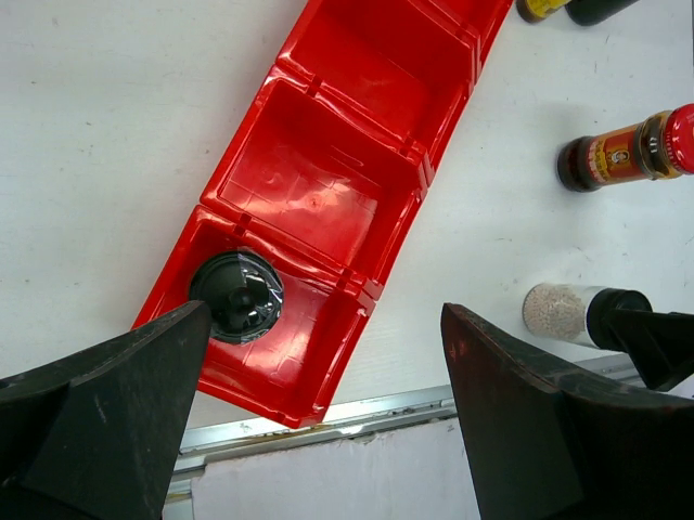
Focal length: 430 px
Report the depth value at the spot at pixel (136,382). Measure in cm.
Approximately 9.8 centimeters.
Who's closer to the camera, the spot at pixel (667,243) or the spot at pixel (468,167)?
The spot at pixel (468,167).
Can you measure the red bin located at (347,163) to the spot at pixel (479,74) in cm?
Approximately 16.5 centimeters.
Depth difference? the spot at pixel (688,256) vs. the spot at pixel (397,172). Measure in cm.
Approximately 20.8 centimeters.
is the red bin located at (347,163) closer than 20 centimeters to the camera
No.
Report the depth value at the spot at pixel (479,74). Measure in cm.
Approximately 42.6 centimeters.
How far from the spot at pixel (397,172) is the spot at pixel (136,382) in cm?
Approximately 31.9 centimeters.
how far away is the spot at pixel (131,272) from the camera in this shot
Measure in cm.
Approximately 35.7 centimeters.
